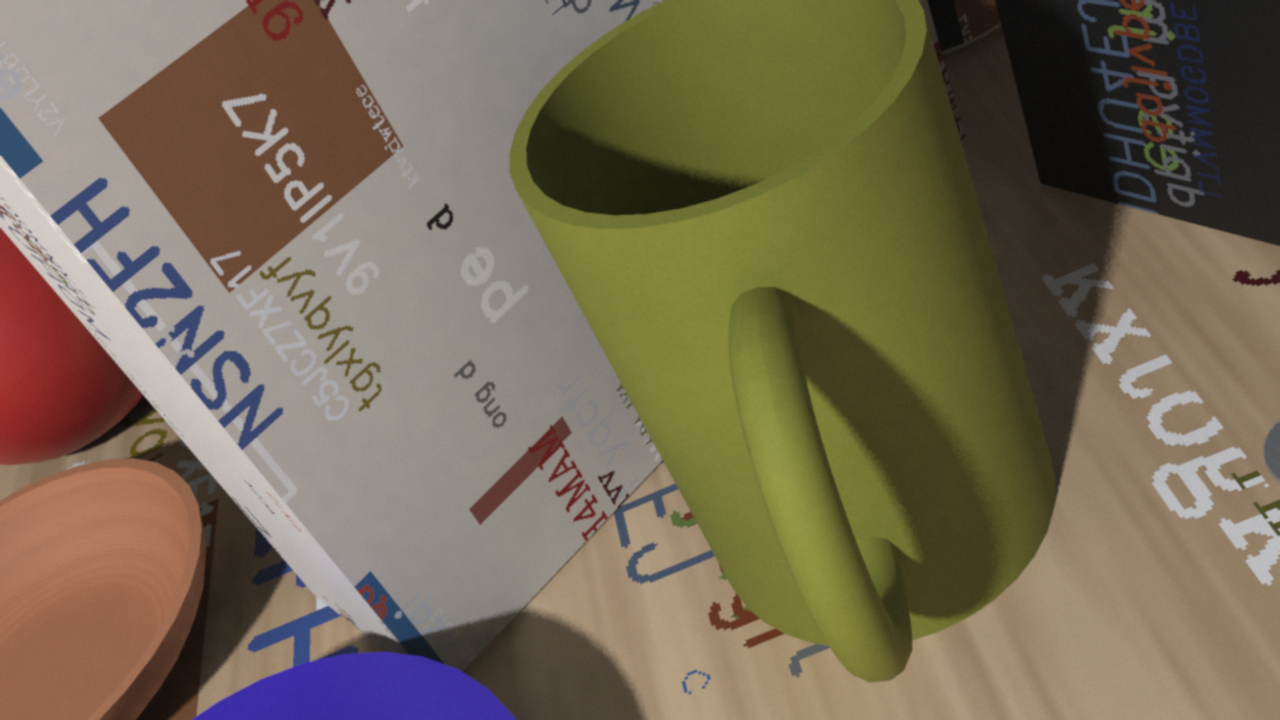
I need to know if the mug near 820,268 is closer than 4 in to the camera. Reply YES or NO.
NO
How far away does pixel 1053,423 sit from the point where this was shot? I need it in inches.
11.0
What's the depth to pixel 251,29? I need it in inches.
8.7
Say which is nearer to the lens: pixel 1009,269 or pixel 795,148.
pixel 795,148
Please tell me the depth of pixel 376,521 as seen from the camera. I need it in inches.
10.4
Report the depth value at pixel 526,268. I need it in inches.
10.7
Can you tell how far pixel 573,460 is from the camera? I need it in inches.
11.6
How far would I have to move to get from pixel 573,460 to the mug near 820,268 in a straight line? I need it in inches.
4.2
